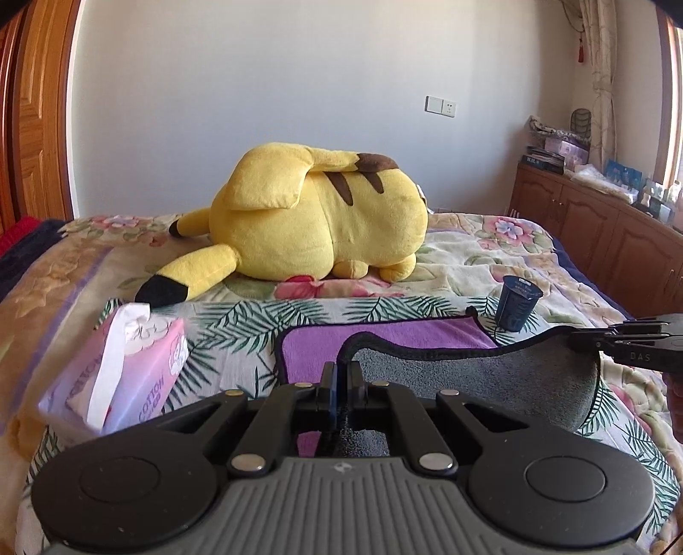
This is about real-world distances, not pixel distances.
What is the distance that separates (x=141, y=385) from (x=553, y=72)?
7.520ft

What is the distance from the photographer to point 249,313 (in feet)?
1.29

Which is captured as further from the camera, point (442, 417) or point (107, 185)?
point (107, 185)

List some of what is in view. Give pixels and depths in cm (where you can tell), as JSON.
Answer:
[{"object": "floral bedspread", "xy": [491, 265], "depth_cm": 66.3}, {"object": "wooden cabinet", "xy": [598, 231], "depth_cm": 107.4}, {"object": "towel", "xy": [384, 342]}, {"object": "big yellow plush toy", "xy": [320, 218], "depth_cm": 49.4}, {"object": "pink tissue pack", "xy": [124, 363], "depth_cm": 21.1}, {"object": "dark blue cup", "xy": [518, 308], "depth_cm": 40.6}]

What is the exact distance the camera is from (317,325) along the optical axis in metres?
0.38

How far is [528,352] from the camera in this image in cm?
25.4

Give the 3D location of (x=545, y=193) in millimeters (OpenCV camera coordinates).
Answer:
(1073, -551, 1390)

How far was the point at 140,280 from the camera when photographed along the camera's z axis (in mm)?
453

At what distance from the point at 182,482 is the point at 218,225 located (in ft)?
1.52

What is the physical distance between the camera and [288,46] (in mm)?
1075

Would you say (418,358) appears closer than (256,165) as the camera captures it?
Yes

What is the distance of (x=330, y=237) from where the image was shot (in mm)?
509

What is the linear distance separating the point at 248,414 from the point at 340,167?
0.48m

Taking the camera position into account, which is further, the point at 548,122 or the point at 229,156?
the point at 548,122

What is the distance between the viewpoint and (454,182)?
157.0 cm

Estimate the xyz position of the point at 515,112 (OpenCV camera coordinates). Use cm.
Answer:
(96.9, -104.1, 139.2)

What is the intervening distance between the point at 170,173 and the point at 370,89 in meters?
1.03

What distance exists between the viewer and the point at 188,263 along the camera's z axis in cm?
40.3
